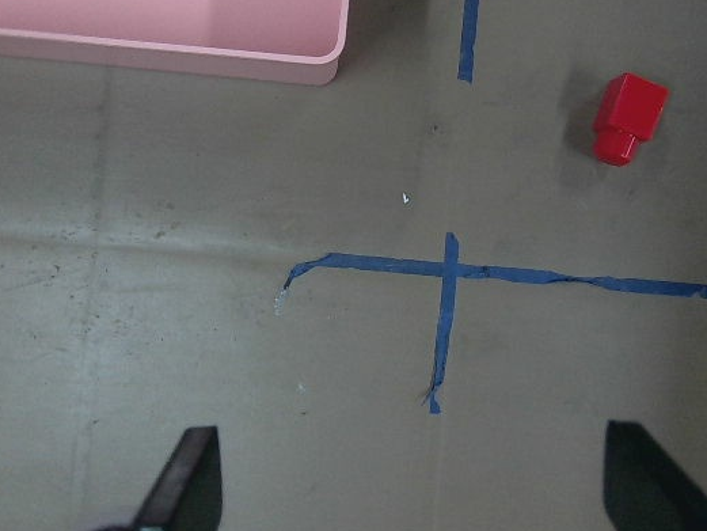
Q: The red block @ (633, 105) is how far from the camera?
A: Around 41.7 cm.
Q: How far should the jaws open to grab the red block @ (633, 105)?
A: Around 3.9 cm.
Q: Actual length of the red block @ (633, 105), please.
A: Around 5.9 cm.
